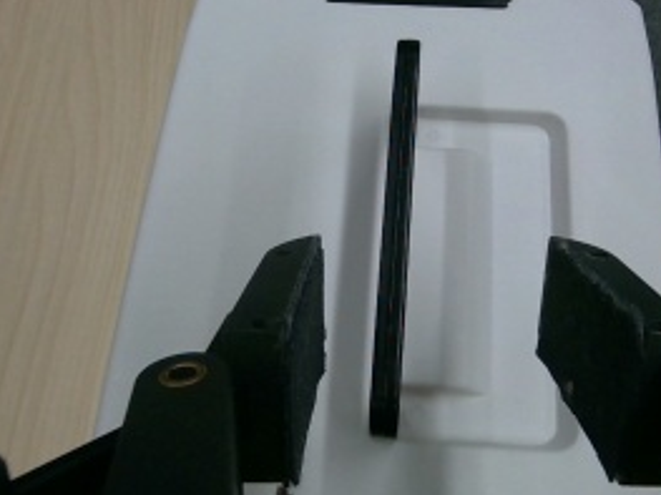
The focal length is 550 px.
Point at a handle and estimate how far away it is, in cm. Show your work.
Position in the image: (395, 232)
Edges: (382, 435), (409, 41)
Apparent size = √((409 − 382)² + (435 − 41)²) = 395 px
Actual size ≈ 12.2 cm
Distance from the camera = focal length × actual size ÷ apparent size = 550 × 12.2 ÷ 395 = 17.0 cm
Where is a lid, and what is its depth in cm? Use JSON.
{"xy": [270, 131], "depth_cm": 19.4}
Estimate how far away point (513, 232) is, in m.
0.18
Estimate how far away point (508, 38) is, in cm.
20.3
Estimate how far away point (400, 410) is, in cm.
16.2
